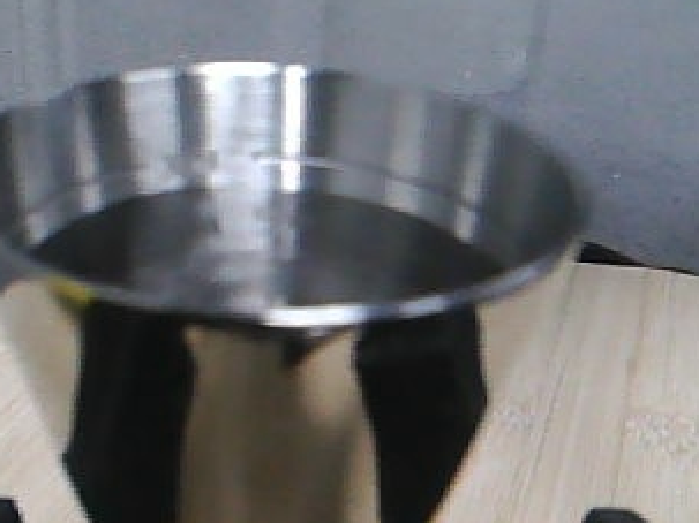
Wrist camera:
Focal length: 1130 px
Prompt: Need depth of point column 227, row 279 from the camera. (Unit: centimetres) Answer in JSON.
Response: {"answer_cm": 9.4}

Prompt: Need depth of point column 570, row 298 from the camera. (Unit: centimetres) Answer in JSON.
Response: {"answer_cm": 31.5}

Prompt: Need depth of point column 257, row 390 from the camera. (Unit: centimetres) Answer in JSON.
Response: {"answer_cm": 6.9}

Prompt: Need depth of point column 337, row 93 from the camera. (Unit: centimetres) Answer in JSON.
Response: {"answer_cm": 10.2}

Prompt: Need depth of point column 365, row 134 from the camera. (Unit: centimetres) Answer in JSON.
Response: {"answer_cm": 10.2}

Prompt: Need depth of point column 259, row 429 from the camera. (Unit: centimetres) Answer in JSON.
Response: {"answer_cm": 7.1}

